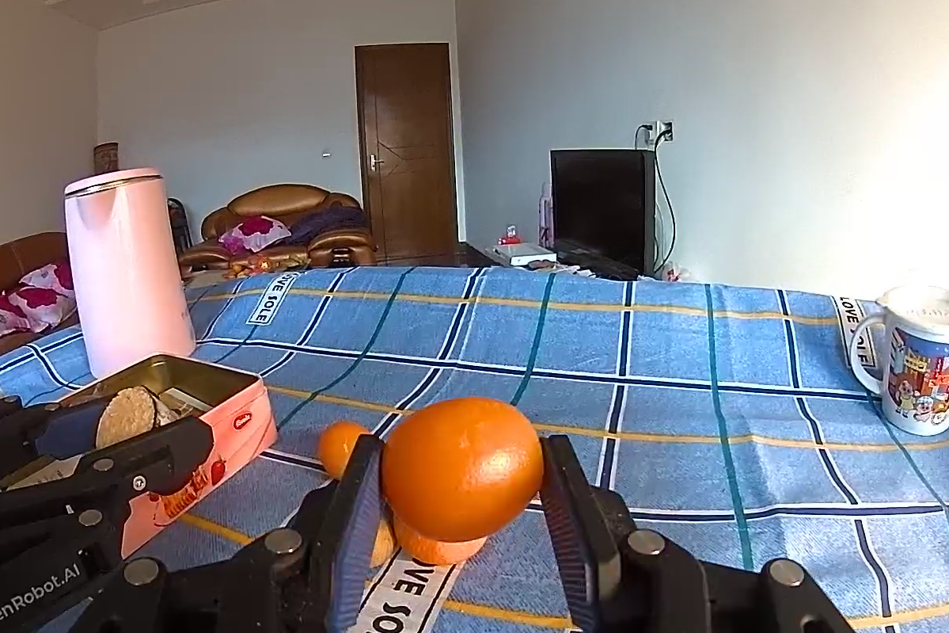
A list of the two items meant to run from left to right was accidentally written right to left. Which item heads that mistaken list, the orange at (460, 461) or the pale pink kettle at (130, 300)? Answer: the orange
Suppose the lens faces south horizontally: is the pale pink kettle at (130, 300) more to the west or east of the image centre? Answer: east
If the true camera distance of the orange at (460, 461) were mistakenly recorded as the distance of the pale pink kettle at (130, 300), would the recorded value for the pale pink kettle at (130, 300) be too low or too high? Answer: too low
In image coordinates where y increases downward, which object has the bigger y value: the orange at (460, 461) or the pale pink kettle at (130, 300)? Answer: the orange
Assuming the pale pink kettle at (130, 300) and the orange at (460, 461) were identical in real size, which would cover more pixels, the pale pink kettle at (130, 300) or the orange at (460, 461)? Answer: the orange
